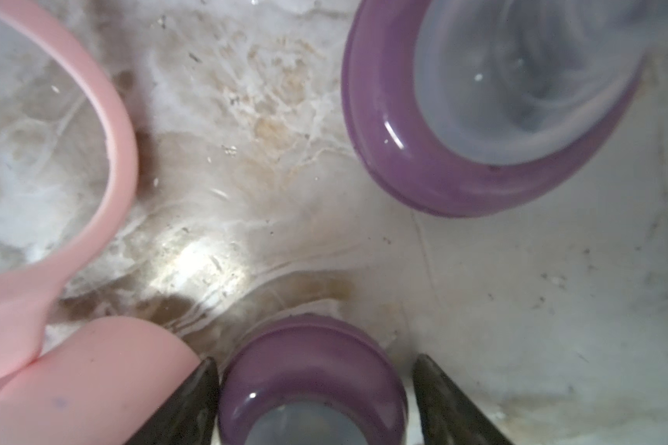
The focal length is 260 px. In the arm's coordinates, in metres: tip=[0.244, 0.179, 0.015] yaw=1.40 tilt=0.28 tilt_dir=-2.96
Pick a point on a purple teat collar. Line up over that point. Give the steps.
Purple teat collar: at (314, 347)
Going straight down, the gripper lands at: (319, 370)
Error right in the picture ~ 0.000 m
Error up in the picture ~ 0.018 m
Picture right, in the arm's axes = (cos(yaw), sin(yaw)) = (cos(1.40), sin(1.40)) = (0.170, 0.985)
Picture up, in the arm's axes = (-sin(yaw), cos(yaw)) = (-0.985, 0.170)
Move = error right * picture right + error up * picture up = 0.000 * (0.170, 0.985) + 0.018 * (-0.985, 0.170) = (-0.018, 0.003) m
New position = tip + move = (0.244, 0.179) + (-0.018, 0.003) = (0.226, 0.182) m
Length of the move = sqrt((-0.018)**2 + 0.003**2) = 0.018 m
Already lined up (within 0.02 m)? 0.018 < 0.02, so yes
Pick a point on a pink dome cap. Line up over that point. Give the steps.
Pink dome cap: at (85, 385)
Going straight down, the gripper lands at: (319, 370)
Error right in the picture ~ -0.067 m
Error up in the picture ~ 0.010 m, after correcting for the viewing angle (in raw pixels, the point is below the landing spot)
Picture right, in the arm's axes = (cos(yaw), sin(yaw)) = (cos(1.40), sin(1.40)) = (0.170, 0.985)
Picture up, in the arm's axes = (-sin(yaw), cos(yaw)) = (-0.985, 0.170)
Move = error right * picture right + error up * picture up = -0.067 * (0.170, 0.985) + 0.010 * (-0.985, 0.170) = (-0.021, -0.064) m
New position = tip + move = (0.244, 0.179) + (-0.021, -0.064) = (0.223, 0.115) m
Length of the move = sqrt((-0.021)**2 + (-0.064)**2) = 0.067 m
Already lined up (within 0.02 m)? 0.067 >= 0.02, so no
